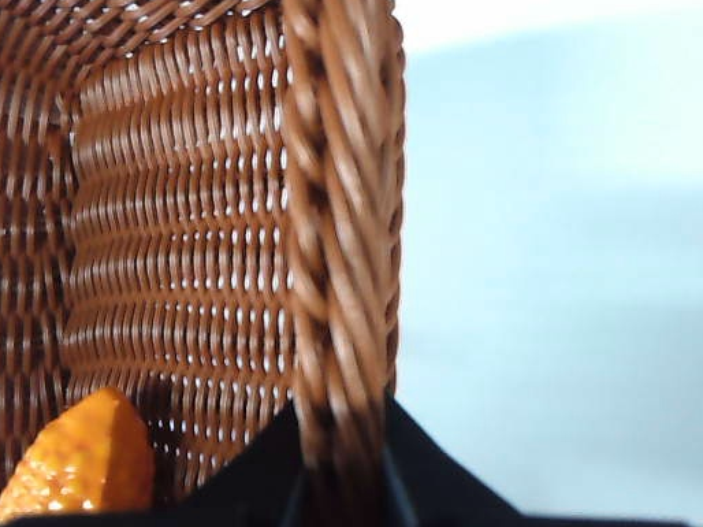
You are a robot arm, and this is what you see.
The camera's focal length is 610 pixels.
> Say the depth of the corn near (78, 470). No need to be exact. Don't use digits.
One hundred eighty-one millimetres.
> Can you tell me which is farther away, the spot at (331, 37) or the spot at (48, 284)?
The spot at (48, 284).
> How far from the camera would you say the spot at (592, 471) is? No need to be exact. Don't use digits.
Two hundred fifty-four millimetres.
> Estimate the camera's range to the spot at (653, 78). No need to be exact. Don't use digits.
Two hundred ninety-six millimetres.
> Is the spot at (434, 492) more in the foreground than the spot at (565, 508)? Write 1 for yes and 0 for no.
1
